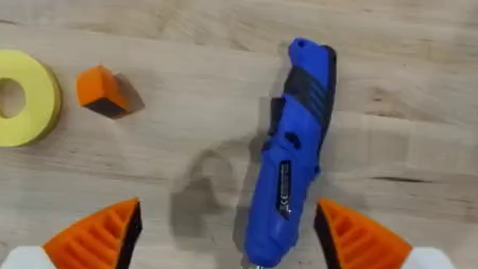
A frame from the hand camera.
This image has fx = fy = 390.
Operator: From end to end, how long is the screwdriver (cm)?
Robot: approx. 20.0 cm
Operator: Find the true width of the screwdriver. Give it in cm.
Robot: approx. 5.4 cm
